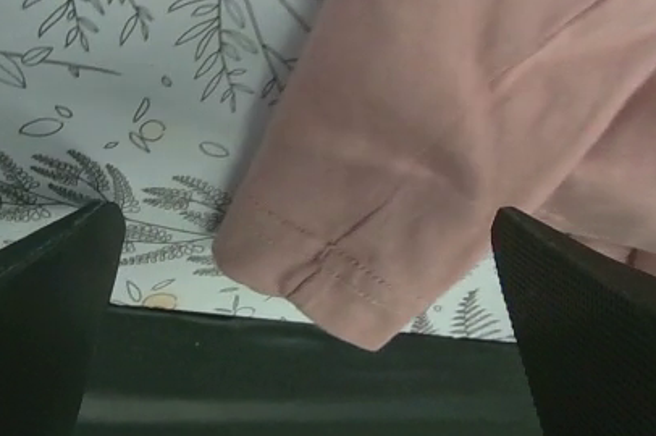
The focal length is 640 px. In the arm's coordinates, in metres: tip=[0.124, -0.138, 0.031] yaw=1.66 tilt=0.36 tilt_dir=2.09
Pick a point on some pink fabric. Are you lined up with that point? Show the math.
Pink fabric: pixel (576, 29)
Where the gripper would land: (289, 190)
Gap right in the image ~ 0.062 m
Gap up in the image ~ 0.041 m
Image right, in the arm's axes = (cos(yaw), sin(yaw)) = (cos(1.66), sin(1.66)) = (-0.089, 0.996)
Image up, in the arm's axes = (-sin(yaw), cos(yaw)) = (-0.996, -0.089)
Move = gap right * image right + gap up * image up = 0.062 * (-0.089, 0.996) + 0.041 * (-0.996, -0.089) = (-0.046, 0.058) m
New position = tip + move = (0.124, -0.138) + (-0.046, 0.058) = (0.078, -0.080) m
Length of the move = sqrt((-0.046)**2 + 0.058**2) = 0.074 m
Lined up (within 0.02 m)? 0.074 >= 0.02, so no
